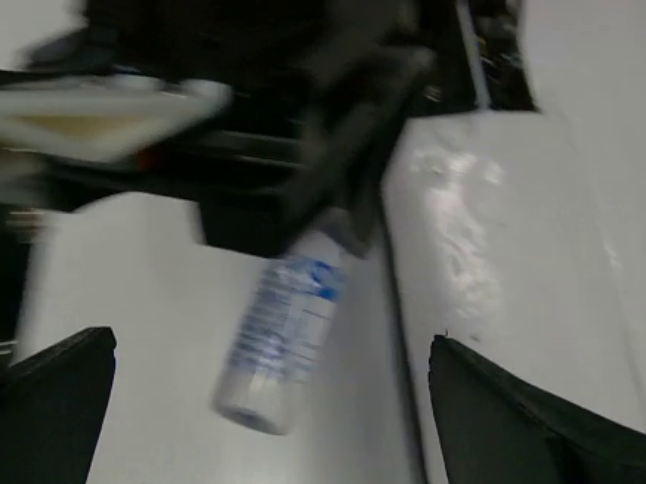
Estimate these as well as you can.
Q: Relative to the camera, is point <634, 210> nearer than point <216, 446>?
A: Nope
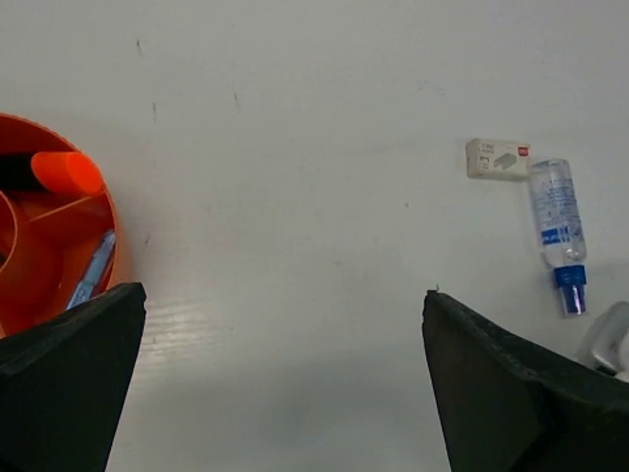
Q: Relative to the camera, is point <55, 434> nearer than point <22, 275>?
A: Yep
